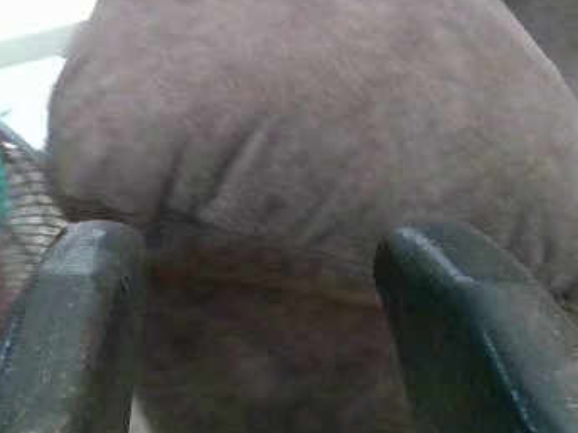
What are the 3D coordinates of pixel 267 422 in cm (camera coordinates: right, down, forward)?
(-1.4, 12.1, 40.4)

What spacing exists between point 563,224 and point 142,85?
0.569 ft

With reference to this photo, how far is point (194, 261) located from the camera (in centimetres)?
27.6

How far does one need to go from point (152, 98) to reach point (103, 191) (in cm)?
4.0

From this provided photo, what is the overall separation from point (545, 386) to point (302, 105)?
0.200 meters

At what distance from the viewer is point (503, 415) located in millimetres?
65

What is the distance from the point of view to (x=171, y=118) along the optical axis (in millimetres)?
251

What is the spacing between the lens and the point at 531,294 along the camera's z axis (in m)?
0.076

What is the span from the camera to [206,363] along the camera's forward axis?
0.371 metres

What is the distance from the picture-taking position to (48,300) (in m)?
0.068

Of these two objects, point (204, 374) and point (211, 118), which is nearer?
point (211, 118)

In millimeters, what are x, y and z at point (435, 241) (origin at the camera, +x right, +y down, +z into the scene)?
(19, 3, 91)

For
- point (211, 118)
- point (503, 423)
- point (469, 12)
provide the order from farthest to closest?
point (469, 12), point (211, 118), point (503, 423)

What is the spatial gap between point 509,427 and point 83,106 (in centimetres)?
23.6

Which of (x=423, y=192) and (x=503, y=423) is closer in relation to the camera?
(x=503, y=423)

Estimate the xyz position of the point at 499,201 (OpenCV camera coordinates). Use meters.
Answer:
(0.079, -0.006, 0.267)

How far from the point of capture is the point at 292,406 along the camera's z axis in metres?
0.395

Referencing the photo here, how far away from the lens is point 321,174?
253mm

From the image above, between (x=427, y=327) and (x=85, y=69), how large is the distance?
9.24 inches

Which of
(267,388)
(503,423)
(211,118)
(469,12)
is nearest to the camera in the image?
(503,423)

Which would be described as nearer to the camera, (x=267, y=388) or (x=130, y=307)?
(x=130, y=307)

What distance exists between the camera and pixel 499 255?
86 mm
